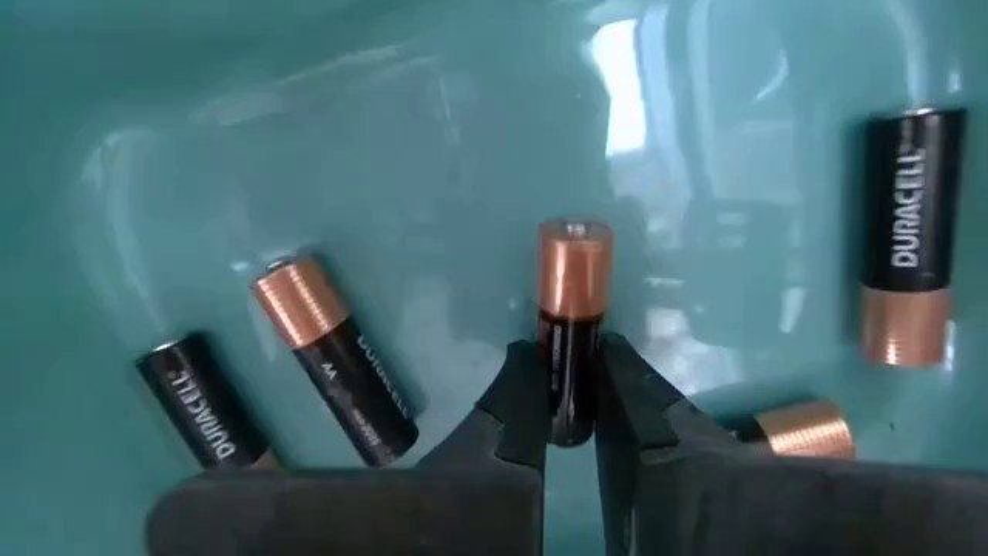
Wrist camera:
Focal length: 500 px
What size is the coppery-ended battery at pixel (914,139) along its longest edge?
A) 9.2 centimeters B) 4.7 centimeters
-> B
